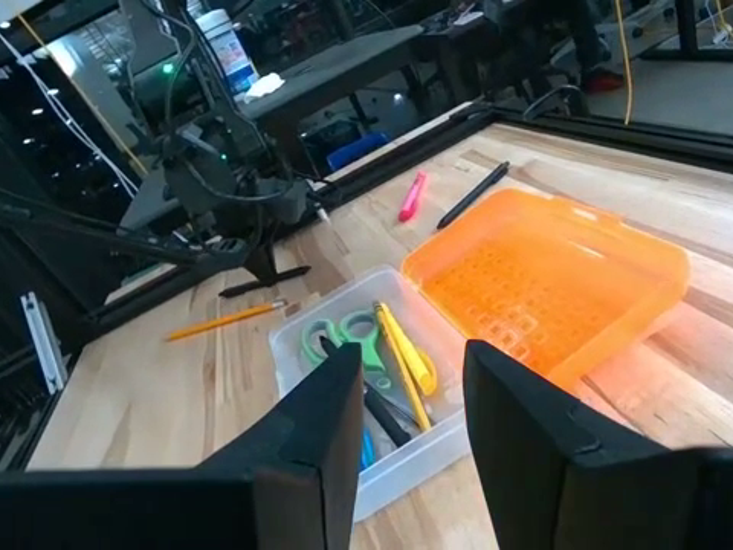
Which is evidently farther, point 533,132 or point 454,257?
point 533,132

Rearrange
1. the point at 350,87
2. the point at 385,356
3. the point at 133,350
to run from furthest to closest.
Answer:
1. the point at 350,87
2. the point at 133,350
3. the point at 385,356

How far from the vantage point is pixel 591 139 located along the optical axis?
0.579 metres

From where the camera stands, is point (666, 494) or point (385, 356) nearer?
point (666, 494)

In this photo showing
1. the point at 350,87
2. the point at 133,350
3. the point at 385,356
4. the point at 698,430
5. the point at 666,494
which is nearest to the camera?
the point at 666,494

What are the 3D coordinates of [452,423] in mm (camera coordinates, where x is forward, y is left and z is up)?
(280, -49, -84)

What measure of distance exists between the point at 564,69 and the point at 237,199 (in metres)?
3.214

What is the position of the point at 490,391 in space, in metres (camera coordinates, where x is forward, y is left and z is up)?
(0.082, -0.021, -0.019)

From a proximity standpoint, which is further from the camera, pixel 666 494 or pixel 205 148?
pixel 205 148

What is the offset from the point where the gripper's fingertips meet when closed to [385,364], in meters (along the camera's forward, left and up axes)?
(0.276, -0.005, -0.051)

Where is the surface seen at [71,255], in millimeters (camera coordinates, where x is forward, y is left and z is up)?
(802, 484, 31)

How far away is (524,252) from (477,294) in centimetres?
5.7

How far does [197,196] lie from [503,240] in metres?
0.294

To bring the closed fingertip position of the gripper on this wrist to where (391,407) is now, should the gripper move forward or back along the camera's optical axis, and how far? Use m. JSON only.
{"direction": "forward", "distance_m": 0.238}

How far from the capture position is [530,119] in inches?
26.72

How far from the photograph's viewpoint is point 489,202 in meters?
0.472

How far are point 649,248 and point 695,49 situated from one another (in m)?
3.324

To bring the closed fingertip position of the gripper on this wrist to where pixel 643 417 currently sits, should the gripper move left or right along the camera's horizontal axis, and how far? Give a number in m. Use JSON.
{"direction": "right", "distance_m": 0.144}

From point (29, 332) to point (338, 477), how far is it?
0.853 metres

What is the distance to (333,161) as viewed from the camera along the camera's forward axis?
11.493 feet

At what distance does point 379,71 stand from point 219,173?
0.705 m

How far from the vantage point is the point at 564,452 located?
0.196ft

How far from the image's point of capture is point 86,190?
334.8 cm

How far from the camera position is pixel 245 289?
65.6cm

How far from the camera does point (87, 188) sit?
335.7 centimetres

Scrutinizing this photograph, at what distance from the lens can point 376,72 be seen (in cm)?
106.5

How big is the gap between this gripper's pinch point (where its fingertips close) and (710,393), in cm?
24.3
